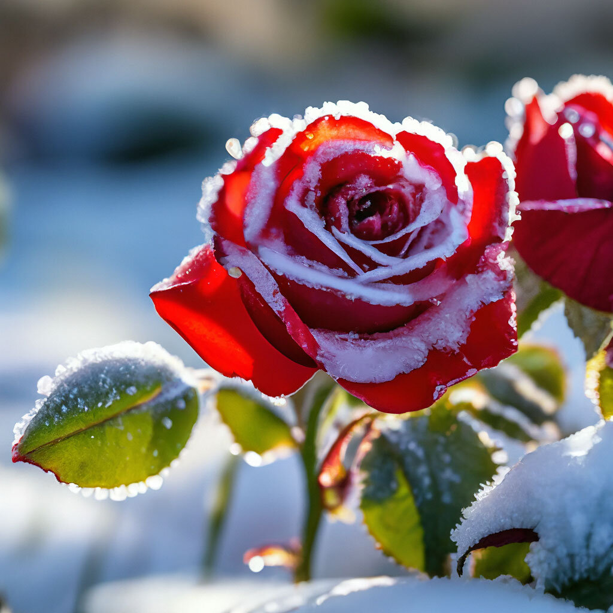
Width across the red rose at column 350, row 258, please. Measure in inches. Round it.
It's about 3 in across.
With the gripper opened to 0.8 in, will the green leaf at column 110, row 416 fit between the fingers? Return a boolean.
false
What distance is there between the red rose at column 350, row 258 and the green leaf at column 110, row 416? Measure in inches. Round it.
Best guess: 3 in.
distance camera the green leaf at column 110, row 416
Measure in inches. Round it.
I'd estimate 9 in.
